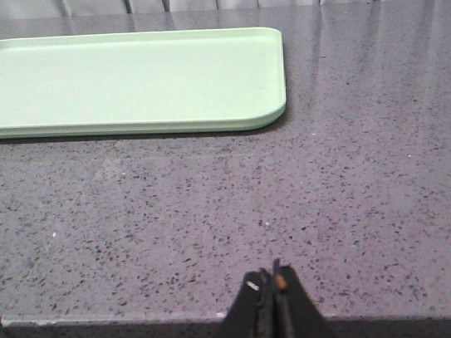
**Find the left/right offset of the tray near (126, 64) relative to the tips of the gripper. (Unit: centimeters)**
15 cm to the left

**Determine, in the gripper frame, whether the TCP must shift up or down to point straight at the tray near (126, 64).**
up

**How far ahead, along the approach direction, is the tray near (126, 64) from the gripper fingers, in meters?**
roughly 0.36 m

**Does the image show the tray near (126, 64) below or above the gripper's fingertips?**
above

